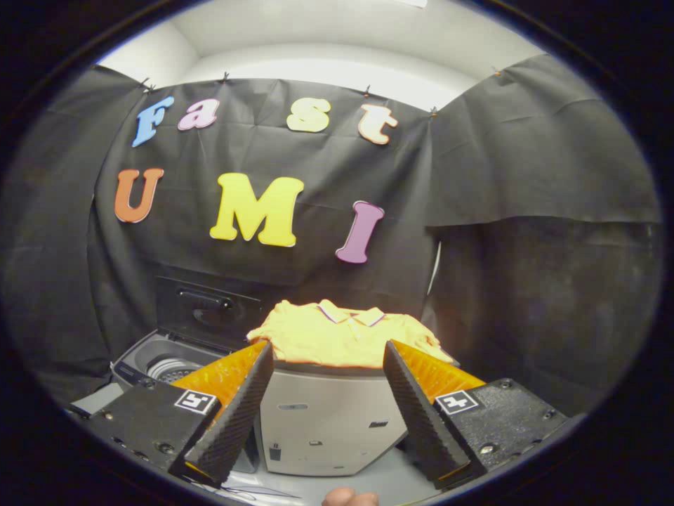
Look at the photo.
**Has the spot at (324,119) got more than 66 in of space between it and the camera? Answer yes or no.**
No

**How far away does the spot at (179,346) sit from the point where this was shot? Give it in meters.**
0.517

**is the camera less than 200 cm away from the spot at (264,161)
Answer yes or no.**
Yes

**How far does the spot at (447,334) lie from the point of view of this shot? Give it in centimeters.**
74.1

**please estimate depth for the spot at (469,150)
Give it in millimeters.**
637

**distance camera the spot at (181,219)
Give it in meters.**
0.783

